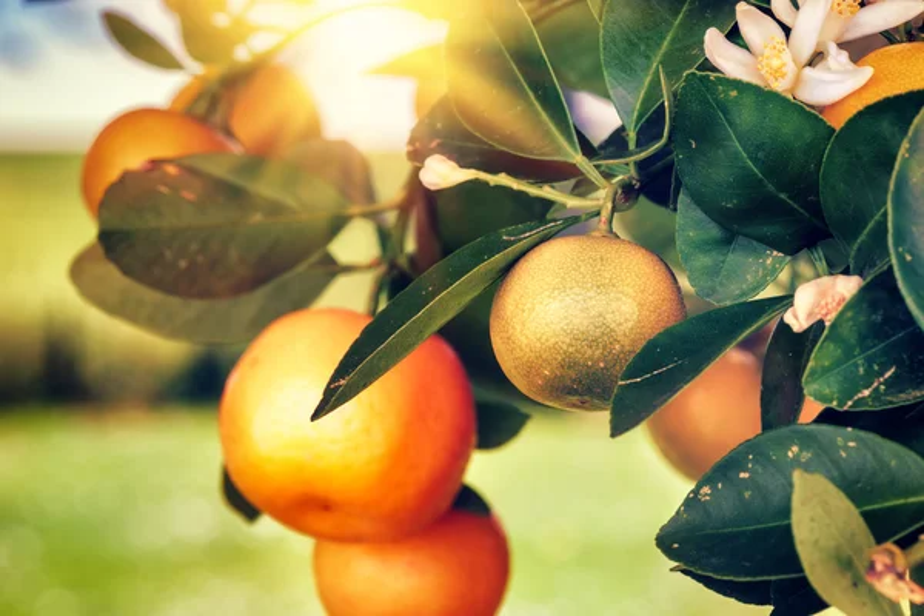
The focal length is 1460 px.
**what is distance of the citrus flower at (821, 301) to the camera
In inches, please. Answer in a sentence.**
The citrus flower at (821, 301) appears at a camera distance of 12.8 inches.

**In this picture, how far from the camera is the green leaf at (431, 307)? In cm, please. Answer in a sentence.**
The distance from the camera to the green leaf at (431, 307) is 35.0 centimeters.

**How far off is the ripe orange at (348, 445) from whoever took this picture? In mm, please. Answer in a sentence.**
Along the camera's viewing axis, the ripe orange at (348, 445) is 441 millimeters out.

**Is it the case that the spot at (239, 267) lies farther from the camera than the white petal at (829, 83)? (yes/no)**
yes

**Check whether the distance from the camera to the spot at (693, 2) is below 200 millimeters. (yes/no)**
no

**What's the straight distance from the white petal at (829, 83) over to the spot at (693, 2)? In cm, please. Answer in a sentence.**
Measured point to point, the white petal at (829, 83) and the spot at (693, 2) are 4.1 centimeters apart.

